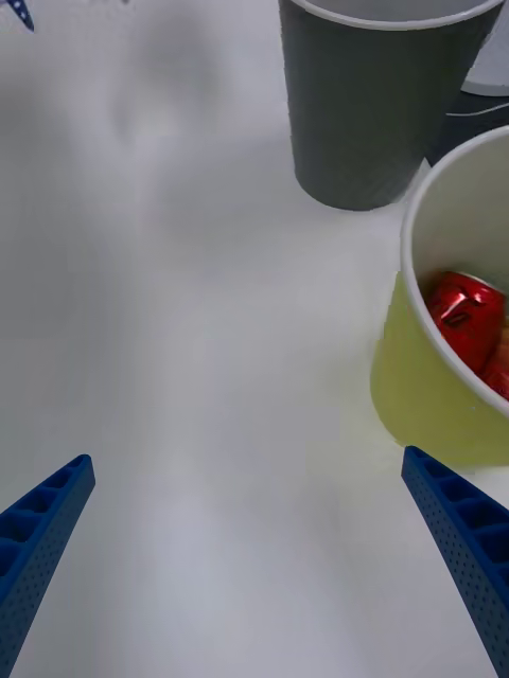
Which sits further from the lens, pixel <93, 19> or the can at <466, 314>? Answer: Pixel <93, 19>.
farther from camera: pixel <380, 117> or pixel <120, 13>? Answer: Pixel <120, 13>.
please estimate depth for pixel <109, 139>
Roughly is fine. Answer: Approx. 61 centimeters.
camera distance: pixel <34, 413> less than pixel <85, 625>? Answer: No.
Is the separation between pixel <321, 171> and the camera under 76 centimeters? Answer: Yes.
